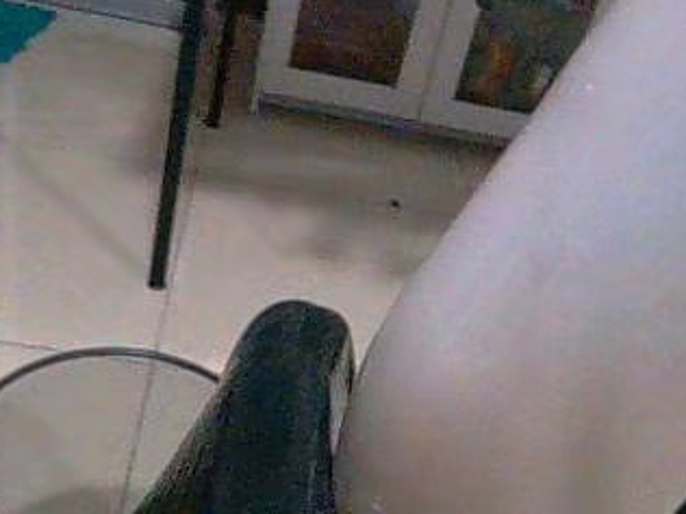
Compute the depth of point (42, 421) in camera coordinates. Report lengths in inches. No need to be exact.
29 in

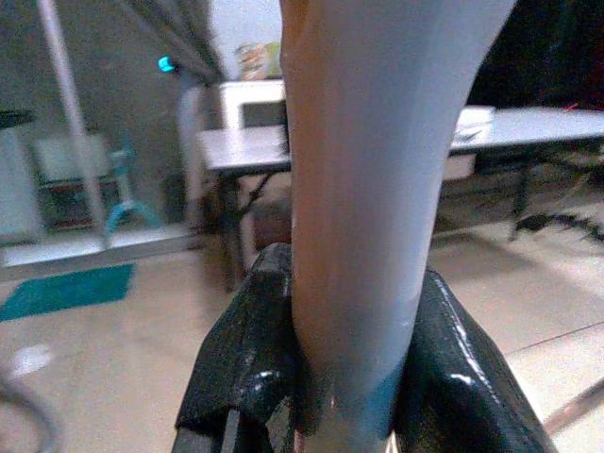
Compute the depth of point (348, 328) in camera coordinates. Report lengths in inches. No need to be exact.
2 in

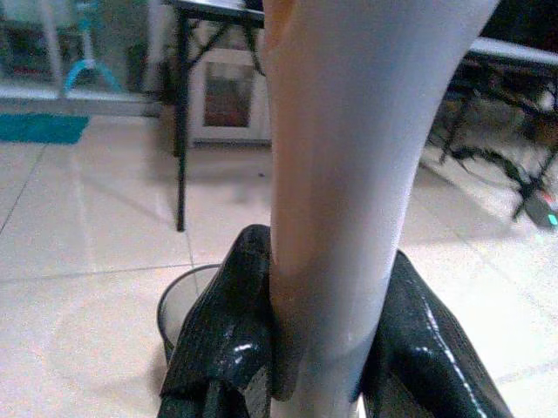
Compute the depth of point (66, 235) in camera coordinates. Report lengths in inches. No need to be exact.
41 in

